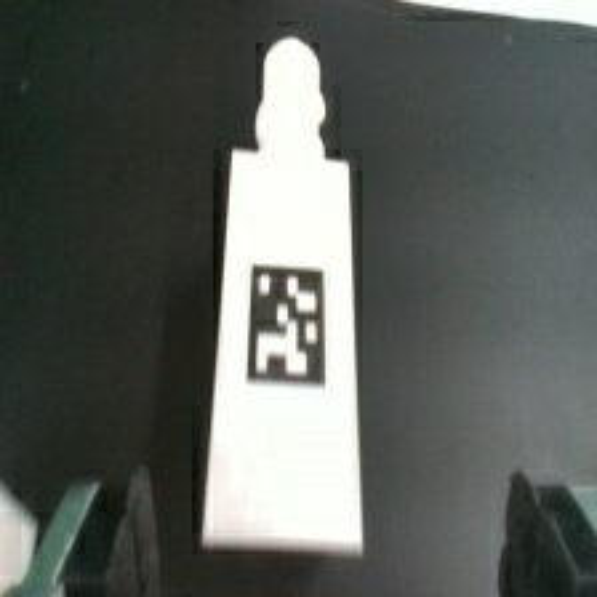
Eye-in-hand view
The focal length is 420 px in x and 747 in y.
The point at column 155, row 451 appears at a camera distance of 12.9 cm.
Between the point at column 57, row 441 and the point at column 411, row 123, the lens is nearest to the point at column 57, row 441.
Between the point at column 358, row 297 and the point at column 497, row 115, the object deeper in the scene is the point at column 497, row 115.
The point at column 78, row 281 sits 14.4 cm from the camera.
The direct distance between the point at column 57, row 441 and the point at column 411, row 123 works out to 14.5 cm.
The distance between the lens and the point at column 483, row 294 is 15.5 cm.
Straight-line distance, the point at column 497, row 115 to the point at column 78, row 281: 16.9 cm.
